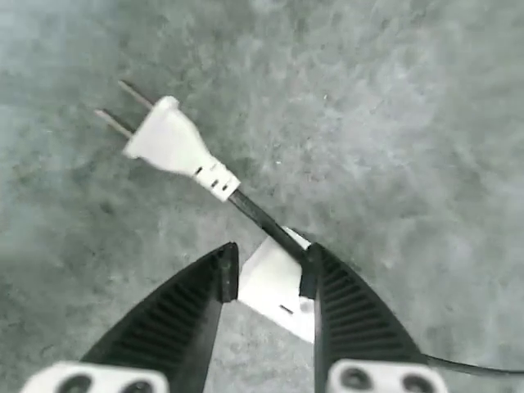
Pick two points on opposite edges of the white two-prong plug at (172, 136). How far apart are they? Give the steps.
Actual size: about 2.1 cm
Opposite edges: (158, 169), (183, 114)
Size in the image = sqrt((183 - 158)^2 + (169 - 114)^2) = 60 px
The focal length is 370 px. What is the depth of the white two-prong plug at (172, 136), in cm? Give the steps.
Depth = focal length * actual size / size in the image = 370 * 2.1 / 60 = 12.9 cm
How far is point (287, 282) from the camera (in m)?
0.155
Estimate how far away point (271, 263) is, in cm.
15.4
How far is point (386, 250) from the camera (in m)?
0.155
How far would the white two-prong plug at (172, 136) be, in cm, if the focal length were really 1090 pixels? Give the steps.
Depth = focal length * actual size / size in the image = 1090 * 2.1 / 60 = 38.1 cm
